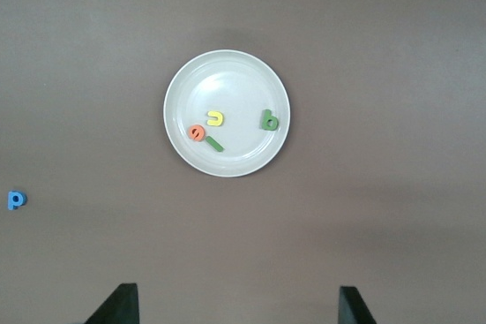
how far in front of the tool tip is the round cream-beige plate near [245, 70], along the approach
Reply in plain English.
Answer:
In the pointing direction, the distance still to close between the jaws and the round cream-beige plate near [245, 70] is 40 cm.
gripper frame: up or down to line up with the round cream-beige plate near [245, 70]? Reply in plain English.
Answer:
For pointing at the round cream-beige plate near [245, 70], the required vertical shift in the tool frame is up.
